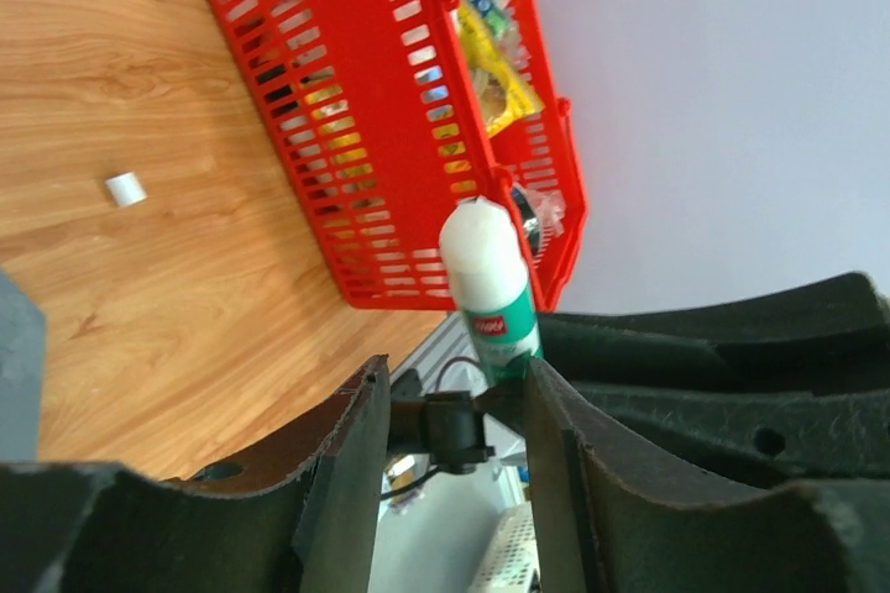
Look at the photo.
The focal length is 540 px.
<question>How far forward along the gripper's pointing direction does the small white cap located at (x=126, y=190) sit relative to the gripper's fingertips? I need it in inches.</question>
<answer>Looks like 8.8 inches.</answer>
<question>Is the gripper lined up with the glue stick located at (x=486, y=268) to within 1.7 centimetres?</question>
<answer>No</answer>
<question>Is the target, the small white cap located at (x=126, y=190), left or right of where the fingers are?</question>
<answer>Left, that's it.</answer>
